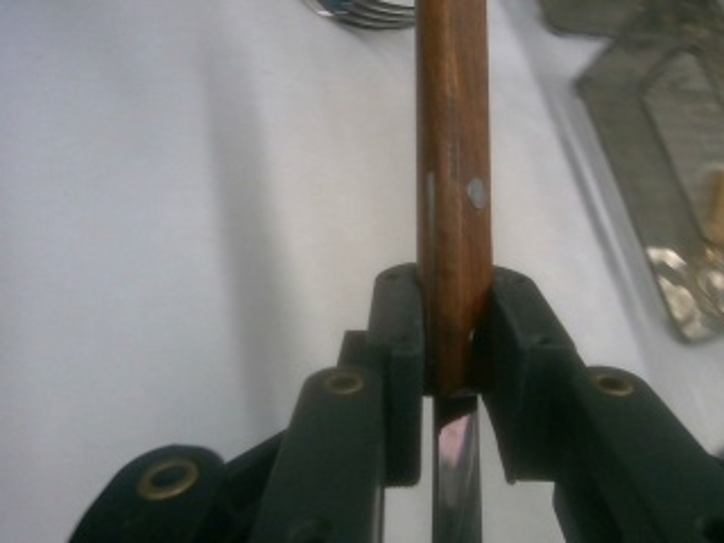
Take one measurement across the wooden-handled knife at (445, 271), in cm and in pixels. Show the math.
Real size ≈ 1.3 cm
Edge pixels: (421, 272), (491, 270)
Size in the image = √((491 − 421)² + (272 − 270)²) = 70 px
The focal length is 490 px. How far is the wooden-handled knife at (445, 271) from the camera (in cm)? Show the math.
Distance from the camera = focal length × real size ÷ size in the image = 490 × 1.3 ÷ 70 = 9.1 cm
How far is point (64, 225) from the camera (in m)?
0.14
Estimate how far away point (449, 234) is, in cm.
9.0
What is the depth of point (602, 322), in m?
0.21
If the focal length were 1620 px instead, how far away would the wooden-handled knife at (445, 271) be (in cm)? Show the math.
Distance from the camera = focal length × real size ÷ size in the image = 1620 × 1.3 ÷ 70 = 30.1 cm
